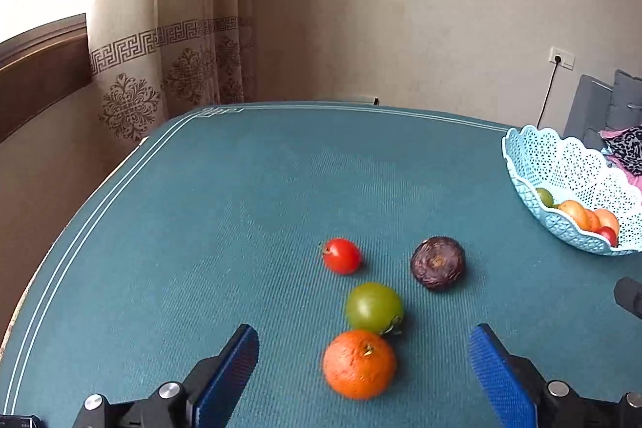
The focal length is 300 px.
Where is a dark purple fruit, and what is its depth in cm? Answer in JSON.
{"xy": [439, 257], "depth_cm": 21.2}
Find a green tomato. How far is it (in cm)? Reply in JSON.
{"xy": [374, 306], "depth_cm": 17.2}
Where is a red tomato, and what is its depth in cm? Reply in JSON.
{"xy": [341, 255], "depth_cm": 20.9}
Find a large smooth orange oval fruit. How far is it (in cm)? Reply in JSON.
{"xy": [358, 363], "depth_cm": 14.4}
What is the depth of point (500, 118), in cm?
138.8
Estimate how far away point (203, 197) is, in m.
0.27
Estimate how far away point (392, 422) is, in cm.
15.1
